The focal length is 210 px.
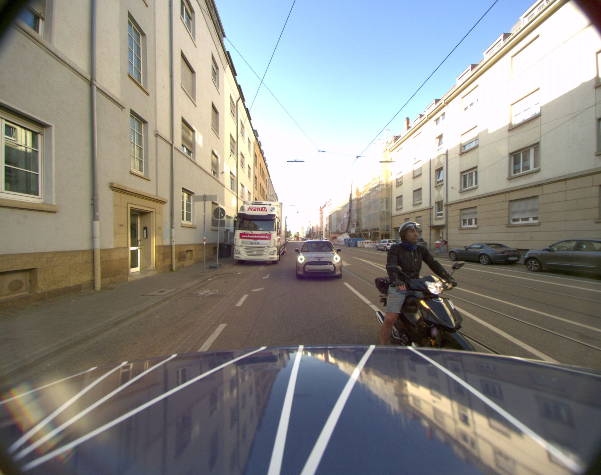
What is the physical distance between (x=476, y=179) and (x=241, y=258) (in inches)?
764

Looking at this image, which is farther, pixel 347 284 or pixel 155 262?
pixel 155 262

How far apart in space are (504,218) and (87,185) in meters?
21.7

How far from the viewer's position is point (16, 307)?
4.03 meters

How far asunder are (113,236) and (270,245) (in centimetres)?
650

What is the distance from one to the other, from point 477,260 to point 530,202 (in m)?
5.30

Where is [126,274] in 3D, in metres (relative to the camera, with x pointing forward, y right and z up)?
(6.69, -5.54, -1.10)

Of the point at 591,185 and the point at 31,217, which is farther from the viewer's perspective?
the point at 591,185

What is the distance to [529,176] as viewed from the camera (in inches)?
517

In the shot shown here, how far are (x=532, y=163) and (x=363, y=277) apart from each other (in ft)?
46.6

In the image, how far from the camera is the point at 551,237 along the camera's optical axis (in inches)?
472

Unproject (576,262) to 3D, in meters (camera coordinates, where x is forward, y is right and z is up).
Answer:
(8.17, 10.63, -0.87)

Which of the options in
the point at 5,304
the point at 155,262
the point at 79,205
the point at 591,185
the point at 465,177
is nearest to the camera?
the point at 5,304

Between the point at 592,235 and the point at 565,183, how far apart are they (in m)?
3.03

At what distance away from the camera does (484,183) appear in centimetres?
1628

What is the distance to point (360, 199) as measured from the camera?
42.1 meters

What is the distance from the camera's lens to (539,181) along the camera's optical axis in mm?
12625

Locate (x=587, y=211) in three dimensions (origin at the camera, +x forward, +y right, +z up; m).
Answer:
(10.53, 14.27, 1.42)

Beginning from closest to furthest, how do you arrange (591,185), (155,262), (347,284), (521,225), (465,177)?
(347,284), (155,262), (591,185), (521,225), (465,177)

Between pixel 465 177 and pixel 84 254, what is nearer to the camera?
pixel 84 254

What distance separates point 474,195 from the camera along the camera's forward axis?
17085 mm

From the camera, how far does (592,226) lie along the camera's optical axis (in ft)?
34.1

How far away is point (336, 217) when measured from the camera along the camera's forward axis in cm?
6089
